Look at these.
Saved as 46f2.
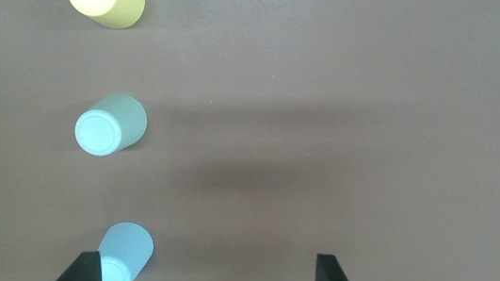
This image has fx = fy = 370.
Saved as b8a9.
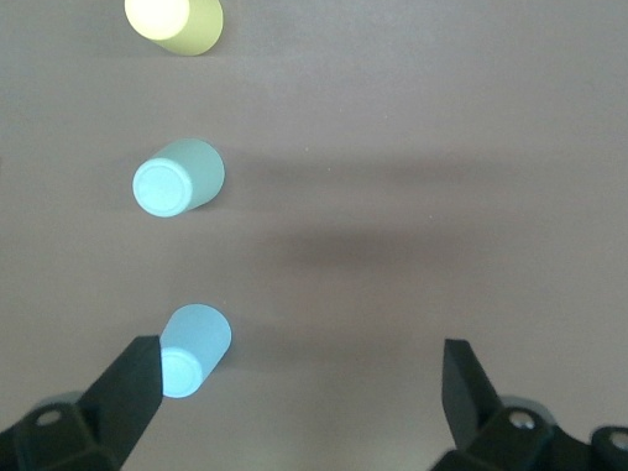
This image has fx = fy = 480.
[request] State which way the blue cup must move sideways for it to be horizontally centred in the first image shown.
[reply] Right
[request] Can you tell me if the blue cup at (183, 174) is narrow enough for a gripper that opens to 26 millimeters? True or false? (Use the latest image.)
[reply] False
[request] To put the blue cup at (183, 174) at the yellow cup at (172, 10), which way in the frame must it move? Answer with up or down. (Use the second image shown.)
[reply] Up
